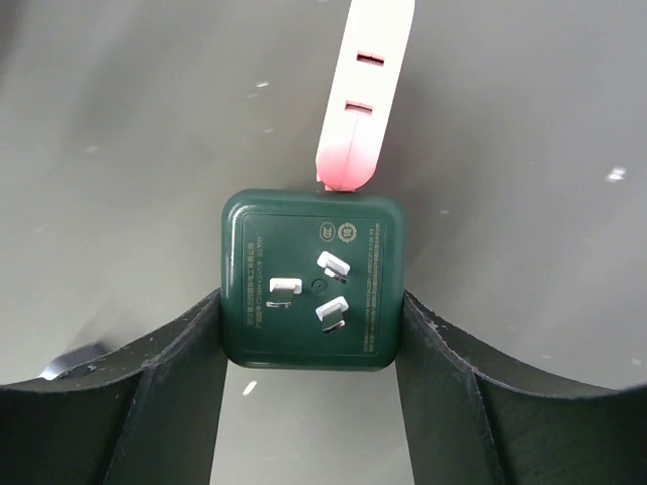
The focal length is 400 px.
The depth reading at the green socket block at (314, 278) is 11.9cm.
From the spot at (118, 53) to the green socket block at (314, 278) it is 16.0cm.
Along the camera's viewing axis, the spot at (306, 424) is 18.6cm out.
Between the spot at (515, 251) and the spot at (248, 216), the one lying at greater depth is the spot at (515, 251).
